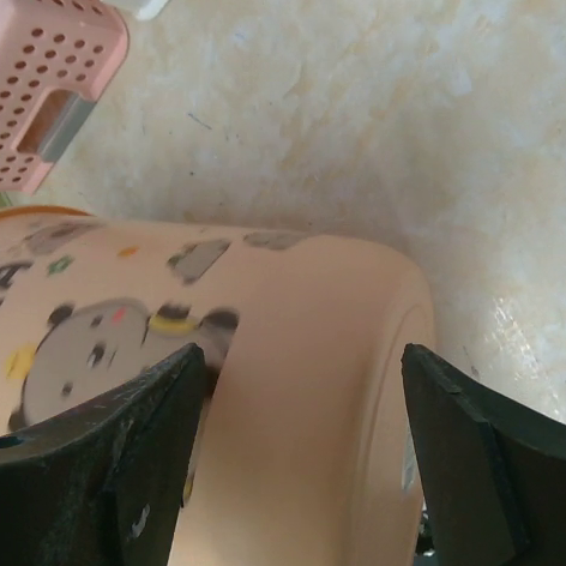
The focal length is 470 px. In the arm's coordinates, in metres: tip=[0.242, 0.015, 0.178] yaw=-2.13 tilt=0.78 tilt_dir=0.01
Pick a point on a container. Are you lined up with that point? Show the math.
Container: at (60, 301)
Where the gripper would land, going straight down: (305, 350)
Error right in the image ~ -0.097 m
Error up in the image ~ 0.006 m
Image right, in the arm's axes = (cos(yaw), sin(yaw)) = (cos(-2.13), sin(-2.13)) = (-0.531, -0.848)
Image up, in the arm's axes = (-sin(yaw), cos(yaw)) = (0.848, -0.531)
Move = error right * image right + error up * image up = -0.097 * (-0.531, -0.848) + 0.006 * (0.848, -0.531) = (0.057, 0.079) m
New position = tip + move = (0.242, 0.015) + (0.057, 0.079) = (0.299, 0.094) m
Distance to move = sqrt(0.057**2 + 0.079**2) = 0.097 m
Lined up (within 0.02 m)? 0.097 >= 0.02, so no
